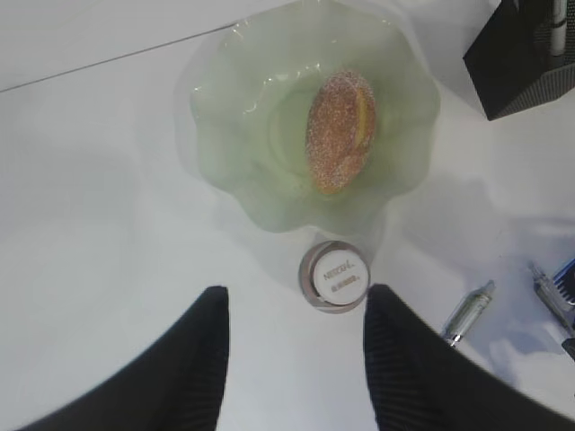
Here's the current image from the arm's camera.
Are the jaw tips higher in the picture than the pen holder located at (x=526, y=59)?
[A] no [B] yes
[A] no
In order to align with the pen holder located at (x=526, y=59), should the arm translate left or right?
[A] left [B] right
[B] right
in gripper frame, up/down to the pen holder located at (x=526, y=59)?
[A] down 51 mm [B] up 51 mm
[B] up 51 mm
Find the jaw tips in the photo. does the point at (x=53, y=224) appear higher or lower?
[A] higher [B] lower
[A] higher
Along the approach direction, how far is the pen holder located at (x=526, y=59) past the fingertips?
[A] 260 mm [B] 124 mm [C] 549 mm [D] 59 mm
[A] 260 mm
